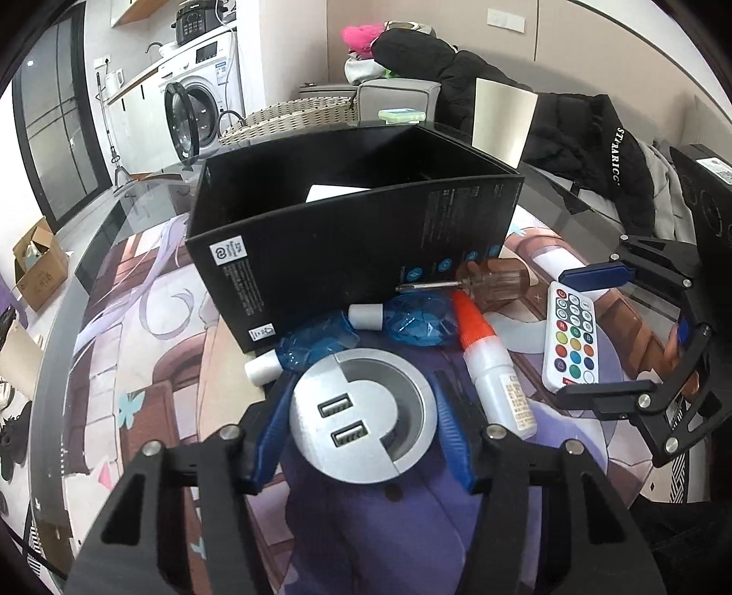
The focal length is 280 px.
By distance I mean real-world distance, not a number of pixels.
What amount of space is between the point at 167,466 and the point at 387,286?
0.130m

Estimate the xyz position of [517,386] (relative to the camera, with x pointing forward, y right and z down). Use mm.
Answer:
(106, 67, 36)

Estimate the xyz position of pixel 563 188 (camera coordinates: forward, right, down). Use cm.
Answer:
(32.9, 30.9, -18.0)

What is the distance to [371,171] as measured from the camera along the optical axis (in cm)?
22.0

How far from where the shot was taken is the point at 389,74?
77.7 centimetres

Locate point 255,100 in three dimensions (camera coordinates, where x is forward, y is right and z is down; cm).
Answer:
(88.4, -45.8, -85.3)

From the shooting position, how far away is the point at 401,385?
11.2cm

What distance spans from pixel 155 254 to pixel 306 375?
20.6 cm

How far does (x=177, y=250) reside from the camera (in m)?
0.206

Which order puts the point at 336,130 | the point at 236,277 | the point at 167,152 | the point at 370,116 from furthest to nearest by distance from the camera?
the point at 167,152, the point at 370,116, the point at 336,130, the point at 236,277

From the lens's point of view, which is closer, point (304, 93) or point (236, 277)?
point (236, 277)

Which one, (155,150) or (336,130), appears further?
(155,150)

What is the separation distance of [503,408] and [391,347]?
0.065 meters

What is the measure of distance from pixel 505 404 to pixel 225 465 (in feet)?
0.343

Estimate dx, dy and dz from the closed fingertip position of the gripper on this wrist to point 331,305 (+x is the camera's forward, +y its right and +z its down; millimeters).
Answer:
(12, -16, -34)

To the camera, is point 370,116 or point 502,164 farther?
point 370,116

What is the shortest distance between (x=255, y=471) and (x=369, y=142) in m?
0.226

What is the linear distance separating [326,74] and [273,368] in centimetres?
161.8

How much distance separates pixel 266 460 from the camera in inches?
2.92

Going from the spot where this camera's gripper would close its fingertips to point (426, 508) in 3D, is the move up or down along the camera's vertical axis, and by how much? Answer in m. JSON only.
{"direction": "down", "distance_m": 0.048}

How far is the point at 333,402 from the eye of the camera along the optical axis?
0.106 metres

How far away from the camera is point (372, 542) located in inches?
3.20

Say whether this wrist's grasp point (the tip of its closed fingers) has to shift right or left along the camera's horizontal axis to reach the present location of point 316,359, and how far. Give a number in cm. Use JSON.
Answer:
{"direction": "left", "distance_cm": 2.2}

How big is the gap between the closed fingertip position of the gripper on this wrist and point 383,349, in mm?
20

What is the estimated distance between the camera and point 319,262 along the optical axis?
0.120 meters

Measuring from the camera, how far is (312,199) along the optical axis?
170mm

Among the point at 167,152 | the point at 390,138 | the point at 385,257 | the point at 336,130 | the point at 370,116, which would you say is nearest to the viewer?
the point at 385,257
